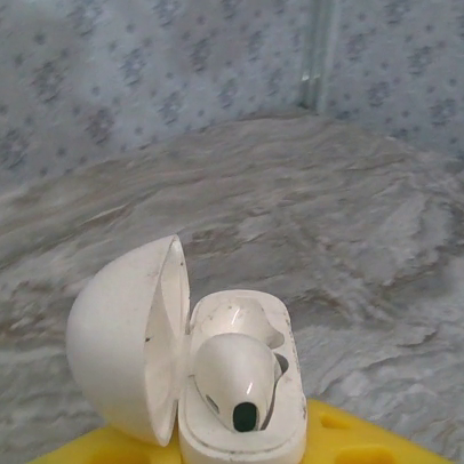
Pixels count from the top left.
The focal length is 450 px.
### What is wider in real life, the case located at (x=128, y=341) or the earbud?
case

### Which direction, right or left, gets the earbud over to the case located at (x=128, y=341)?
left

